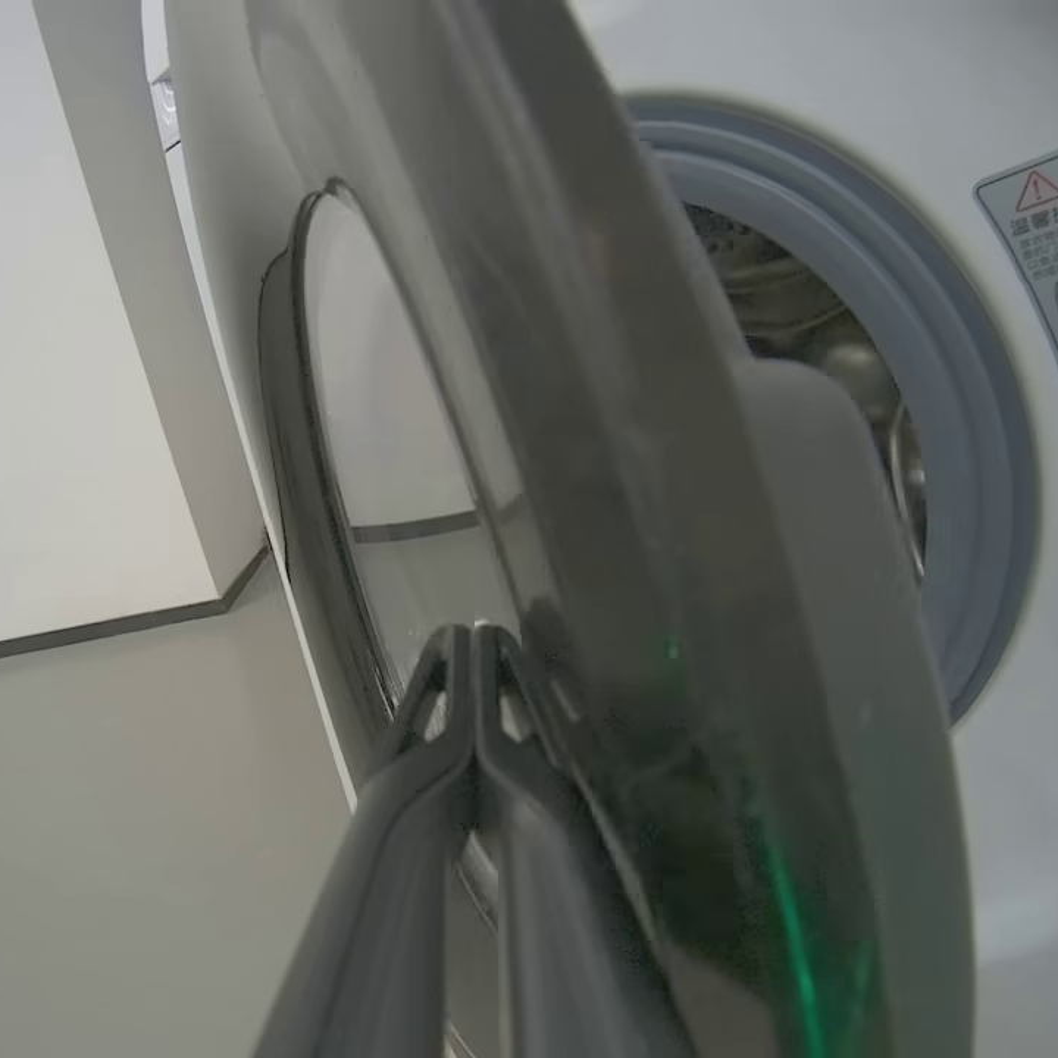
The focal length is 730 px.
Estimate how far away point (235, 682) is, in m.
1.249
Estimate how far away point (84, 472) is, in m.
1.500
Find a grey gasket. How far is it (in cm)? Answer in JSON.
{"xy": [980, 443], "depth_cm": 21.4}
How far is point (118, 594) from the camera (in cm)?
161.8
